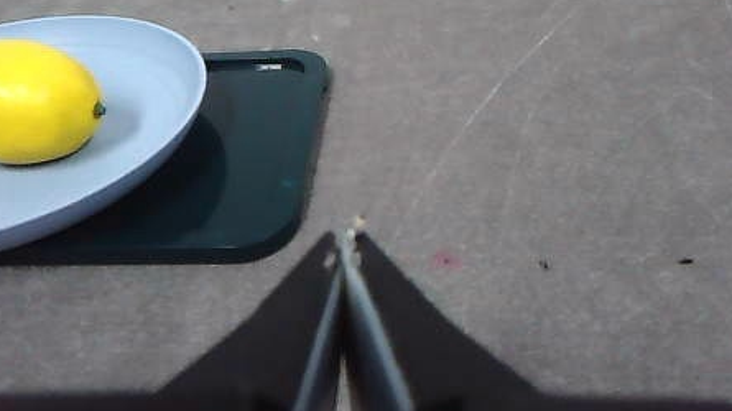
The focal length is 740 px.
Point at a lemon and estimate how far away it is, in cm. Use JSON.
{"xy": [18, 101], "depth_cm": 32.3}
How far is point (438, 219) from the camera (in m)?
0.311
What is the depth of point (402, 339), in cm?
9.1
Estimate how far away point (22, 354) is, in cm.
26.9
